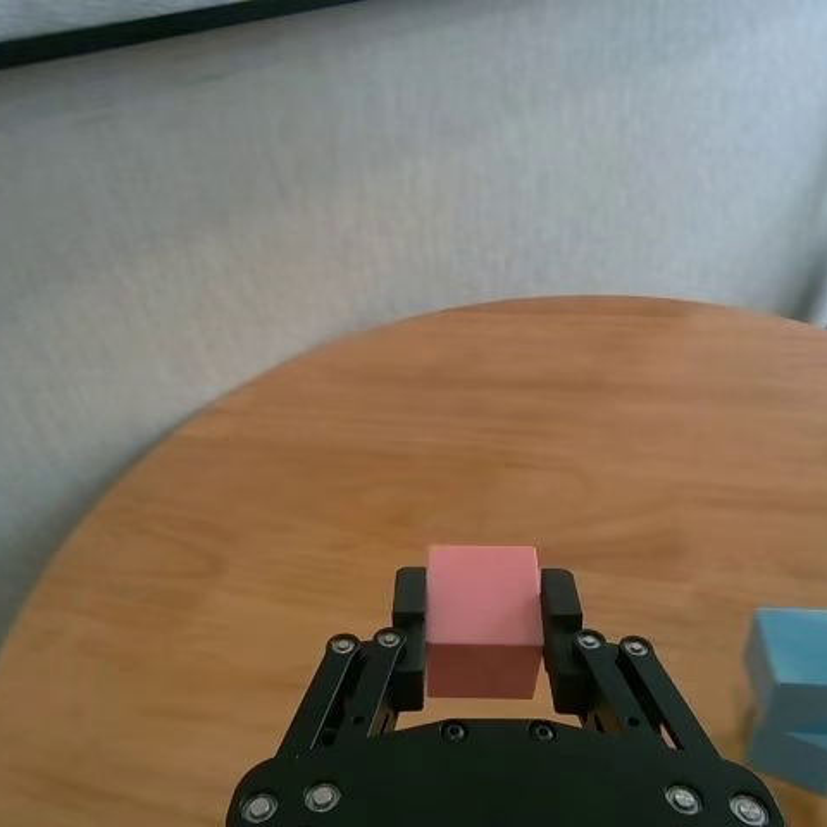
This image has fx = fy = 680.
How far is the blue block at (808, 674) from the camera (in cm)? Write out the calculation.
True size ≈ 4.1 cm
Edges: (808, 610), (808, 733)
Size in pixels = 733 - 610 = 123 px
Depth = focal length · true size / size in pixels = 680 · 4.1 / 123 = 22.7 cm
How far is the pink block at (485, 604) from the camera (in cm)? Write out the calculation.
True size ≈ 4.1 cm
Edges: (485, 547), (485, 696)
Size in pixels = 696 - 547 = 149 px
Depth = focal length · true size / size in pixels = 680 · 4.1 / 149 = 18.7 cm
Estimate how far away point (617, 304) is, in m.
0.564
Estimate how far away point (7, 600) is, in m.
0.451
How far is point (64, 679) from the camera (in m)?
0.324
